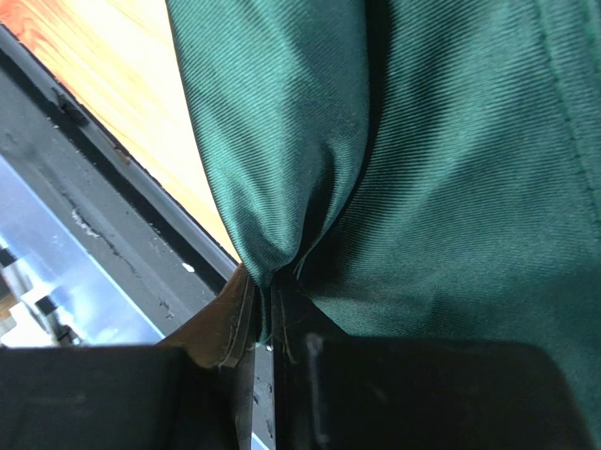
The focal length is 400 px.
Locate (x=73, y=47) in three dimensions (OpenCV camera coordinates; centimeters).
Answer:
(-9.5, -7.5, 16.0)

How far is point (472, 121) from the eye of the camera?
8.3 cm

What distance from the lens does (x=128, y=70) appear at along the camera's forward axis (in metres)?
0.145

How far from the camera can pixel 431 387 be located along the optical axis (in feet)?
0.106

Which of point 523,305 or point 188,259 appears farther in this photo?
point 188,259

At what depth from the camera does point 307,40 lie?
3.17 inches

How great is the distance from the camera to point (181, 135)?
148 mm

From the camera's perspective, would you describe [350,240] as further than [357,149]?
Yes

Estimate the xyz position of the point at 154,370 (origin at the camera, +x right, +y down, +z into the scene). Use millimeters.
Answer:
(-12, 12, 32)

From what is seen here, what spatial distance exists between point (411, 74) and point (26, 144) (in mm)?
277

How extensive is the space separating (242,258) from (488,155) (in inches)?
2.70

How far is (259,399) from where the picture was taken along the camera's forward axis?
233 millimetres

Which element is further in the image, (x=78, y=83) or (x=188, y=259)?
(x=188, y=259)

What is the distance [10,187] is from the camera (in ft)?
1.177

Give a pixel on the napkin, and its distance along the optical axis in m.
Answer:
(479, 187), 0.090 m

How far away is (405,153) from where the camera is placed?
3.80 inches

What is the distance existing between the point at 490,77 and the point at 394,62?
1.9cm

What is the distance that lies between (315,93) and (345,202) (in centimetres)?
3.3
